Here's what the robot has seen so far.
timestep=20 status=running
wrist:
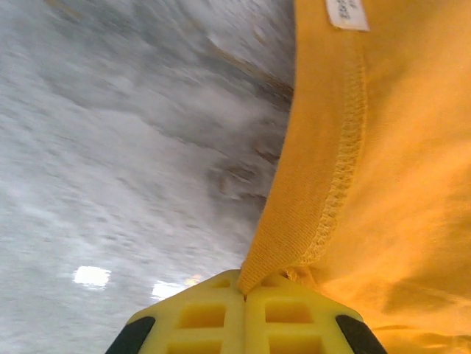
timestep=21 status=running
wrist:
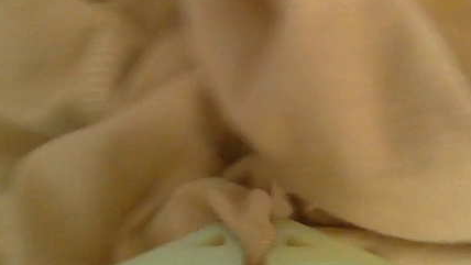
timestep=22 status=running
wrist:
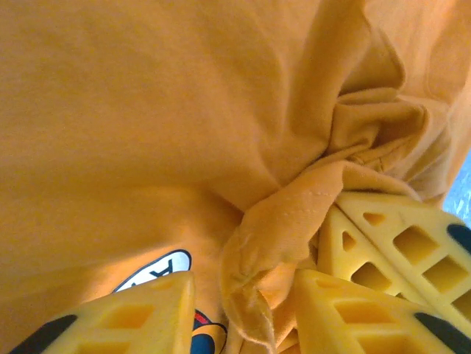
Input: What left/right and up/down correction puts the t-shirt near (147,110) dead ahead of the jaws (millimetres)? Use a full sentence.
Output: The gripper is lined up with the t-shirt near (147,110) once it moves 27 millimeters to the left and 54 millimeters up.
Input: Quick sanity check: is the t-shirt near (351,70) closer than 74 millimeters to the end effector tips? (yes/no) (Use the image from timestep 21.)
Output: yes
